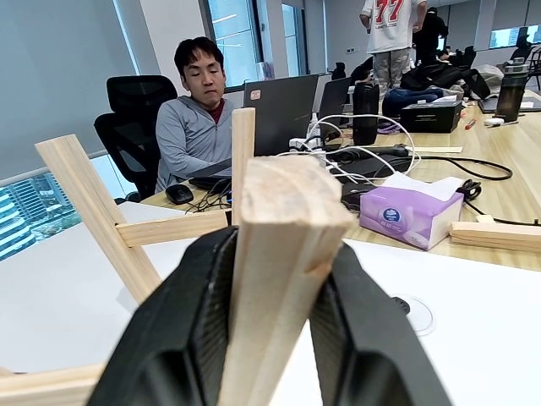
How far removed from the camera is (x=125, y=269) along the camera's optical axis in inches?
8.28

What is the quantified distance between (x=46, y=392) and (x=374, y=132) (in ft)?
3.288

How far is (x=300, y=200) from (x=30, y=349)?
1.302 feet

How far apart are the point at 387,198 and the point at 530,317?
217 mm

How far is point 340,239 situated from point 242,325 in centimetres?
3.9

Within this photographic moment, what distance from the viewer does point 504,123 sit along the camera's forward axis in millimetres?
724

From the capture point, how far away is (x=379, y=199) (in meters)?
0.413

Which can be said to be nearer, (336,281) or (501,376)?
(336,281)

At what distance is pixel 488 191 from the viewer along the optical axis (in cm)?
44.4

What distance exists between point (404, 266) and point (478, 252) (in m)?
0.112

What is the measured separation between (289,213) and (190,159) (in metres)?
0.971

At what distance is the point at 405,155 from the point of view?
700mm

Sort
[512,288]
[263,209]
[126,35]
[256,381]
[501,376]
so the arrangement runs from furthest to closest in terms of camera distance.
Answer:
[126,35]
[512,288]
[501,376]
[256,381]
[263,209]

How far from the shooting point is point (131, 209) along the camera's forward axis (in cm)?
63.4

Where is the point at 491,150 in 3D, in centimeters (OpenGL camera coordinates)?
(51.2, 15.6, -59.1)

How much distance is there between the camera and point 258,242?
61 mm

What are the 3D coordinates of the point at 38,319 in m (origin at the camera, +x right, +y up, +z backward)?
(-0.305, -0.134, -0.334)

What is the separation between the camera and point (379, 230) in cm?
42.6

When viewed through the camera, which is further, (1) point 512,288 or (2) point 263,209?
(1) point 512,288

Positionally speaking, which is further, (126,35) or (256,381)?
(126,35)

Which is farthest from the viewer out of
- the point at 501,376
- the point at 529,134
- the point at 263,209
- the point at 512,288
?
the point at 529,134

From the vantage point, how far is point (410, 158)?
66.4cm

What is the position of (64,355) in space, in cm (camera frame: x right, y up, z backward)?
(-22.6, -15.2, -28.0)
